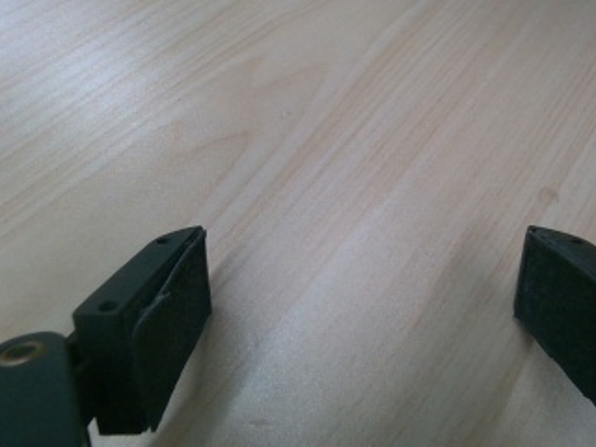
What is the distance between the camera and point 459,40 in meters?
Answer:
0.151 meters
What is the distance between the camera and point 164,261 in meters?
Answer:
0.075 meters
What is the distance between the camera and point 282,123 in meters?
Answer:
0.135 meters
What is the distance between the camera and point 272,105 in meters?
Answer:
0.140 meters
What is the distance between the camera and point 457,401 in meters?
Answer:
0.091 meters
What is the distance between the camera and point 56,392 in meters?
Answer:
0.054 meters
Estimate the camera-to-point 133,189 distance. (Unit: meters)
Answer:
0.126 meters
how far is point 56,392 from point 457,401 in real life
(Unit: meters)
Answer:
0.080 meters
